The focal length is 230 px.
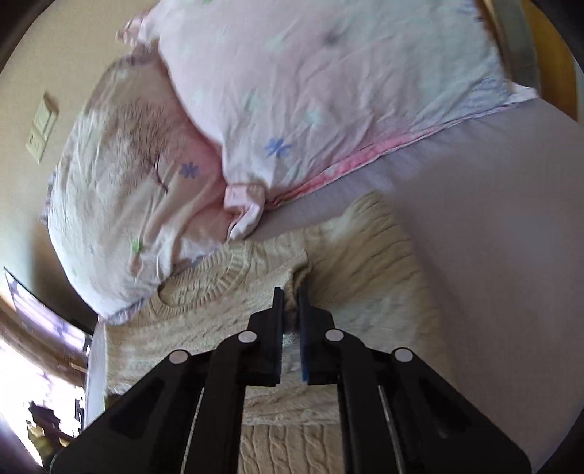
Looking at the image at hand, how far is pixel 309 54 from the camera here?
0.483ft

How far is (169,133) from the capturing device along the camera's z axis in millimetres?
238

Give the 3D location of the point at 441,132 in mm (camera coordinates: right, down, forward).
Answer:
(183, -131, 202)

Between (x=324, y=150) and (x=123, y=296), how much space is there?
0.430 meters

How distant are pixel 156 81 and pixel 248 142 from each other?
18.1cm

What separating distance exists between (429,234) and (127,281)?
429 millimetres

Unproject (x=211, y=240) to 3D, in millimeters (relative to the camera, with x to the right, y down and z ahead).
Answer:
(-102, -1, 280)

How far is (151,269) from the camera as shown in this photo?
0.304 m

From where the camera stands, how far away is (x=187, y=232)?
27.1 centimetres

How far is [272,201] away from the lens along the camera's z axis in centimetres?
27.9

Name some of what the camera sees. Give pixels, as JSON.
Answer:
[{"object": "sweater", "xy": [226, 321]}]

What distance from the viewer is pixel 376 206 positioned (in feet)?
0.515

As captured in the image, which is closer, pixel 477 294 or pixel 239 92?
pixel 477 294

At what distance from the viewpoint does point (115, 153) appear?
22.0 cm

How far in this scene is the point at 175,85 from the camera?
20.6 cm

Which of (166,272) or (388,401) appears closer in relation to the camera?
(388,401)

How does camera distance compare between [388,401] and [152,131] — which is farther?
[152,131]

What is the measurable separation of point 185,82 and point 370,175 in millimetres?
237
